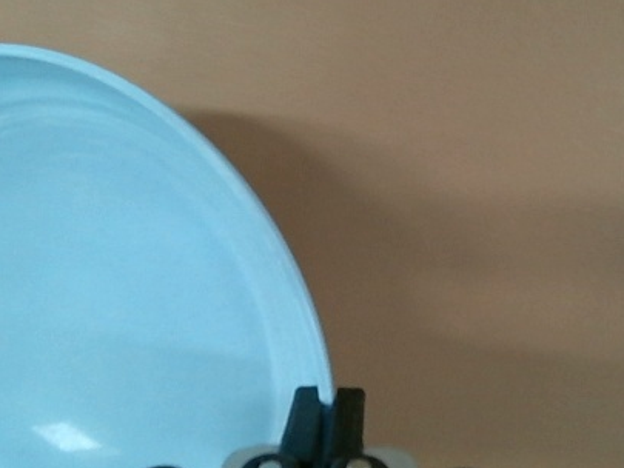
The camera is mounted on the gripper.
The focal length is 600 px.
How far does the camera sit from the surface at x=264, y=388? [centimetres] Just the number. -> 18.0
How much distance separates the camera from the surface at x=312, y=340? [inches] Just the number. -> 6.4
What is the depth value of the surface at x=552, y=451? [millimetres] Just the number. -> 250
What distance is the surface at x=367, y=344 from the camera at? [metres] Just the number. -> 0.252
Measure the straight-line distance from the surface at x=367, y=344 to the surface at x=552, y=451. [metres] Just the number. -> 0.093
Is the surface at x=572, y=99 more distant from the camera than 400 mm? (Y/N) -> N.
